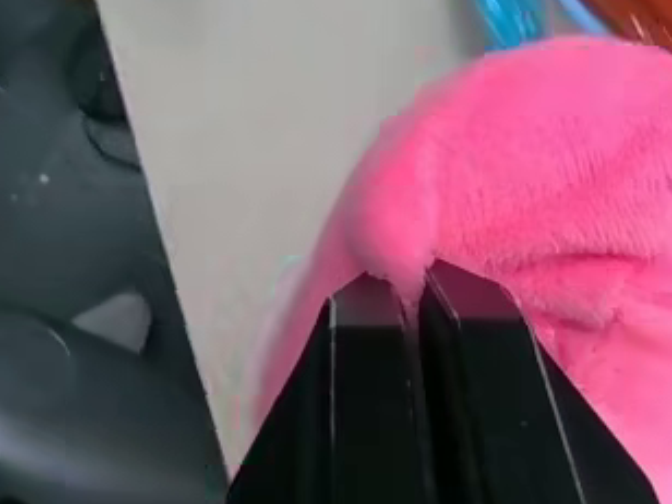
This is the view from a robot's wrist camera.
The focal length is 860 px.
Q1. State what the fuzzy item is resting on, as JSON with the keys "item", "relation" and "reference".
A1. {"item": "pink fuzzy item", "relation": "on", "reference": "pale flat surface"}

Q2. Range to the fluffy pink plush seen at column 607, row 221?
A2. Around 101 mm.

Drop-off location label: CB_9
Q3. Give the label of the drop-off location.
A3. CB_9

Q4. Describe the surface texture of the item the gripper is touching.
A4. It looks soft and fuzzy, with a short pile and some folds.

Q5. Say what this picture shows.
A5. A black two-fingered gripper is pinching or touching a bright pink fuzzy item on a pale surface, with a dark area to the left and blue and orange-brown things at the top right.

